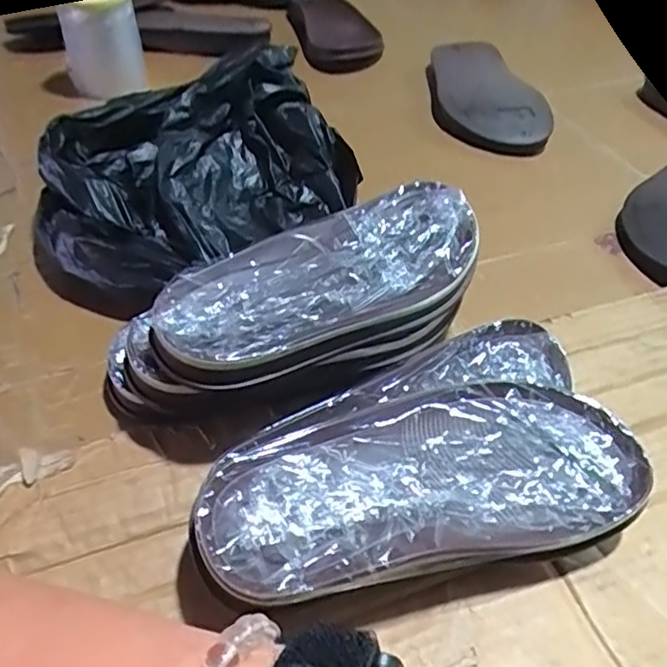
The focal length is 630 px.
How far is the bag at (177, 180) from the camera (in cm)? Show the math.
Edge pixels: (34, 261), (322, 114)
Actual size ≈ 21.2 cm
Size in pixels = √((322 - 34)² + (261 - 114)²) = 323 px
Distance = focal length · actual size / size in pixels = 630 · 21.2 / 323 = 41.3 cm
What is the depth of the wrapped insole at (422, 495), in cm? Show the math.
Edge pixels: (190, 532), (637, 440)
Actual size ≈ 19.9 cm
Size in pixels = √((637 - 190)² + (532 - 440)²) = 456 px
Distance = focal length · actual size / size in pixels = 630 · 19.9 / 456 = 27.5 cm
